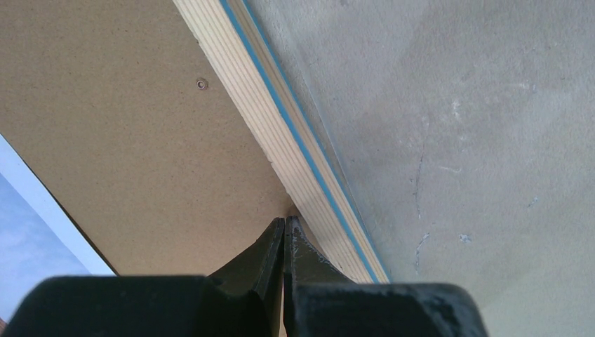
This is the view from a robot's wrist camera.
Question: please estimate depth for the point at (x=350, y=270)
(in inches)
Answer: Estimated at 6.2 inches.

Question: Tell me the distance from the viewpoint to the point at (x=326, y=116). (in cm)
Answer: Roughly 13.7 centimeters.

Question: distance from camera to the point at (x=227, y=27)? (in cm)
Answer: Depth: 11.0 centimeters.

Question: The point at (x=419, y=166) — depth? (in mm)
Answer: It's about 145 millimeters away.

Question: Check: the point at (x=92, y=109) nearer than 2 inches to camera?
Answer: No

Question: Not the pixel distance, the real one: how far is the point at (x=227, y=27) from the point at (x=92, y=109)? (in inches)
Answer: I'd say 3.2 inches.

